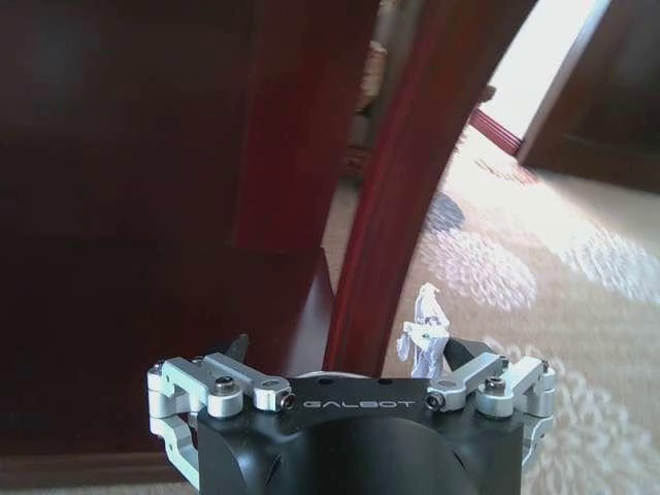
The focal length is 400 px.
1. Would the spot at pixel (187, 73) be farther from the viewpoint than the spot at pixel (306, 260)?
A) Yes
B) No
B
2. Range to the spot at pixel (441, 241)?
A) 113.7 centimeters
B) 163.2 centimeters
A
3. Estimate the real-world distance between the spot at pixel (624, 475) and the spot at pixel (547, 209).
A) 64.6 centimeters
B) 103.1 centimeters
B
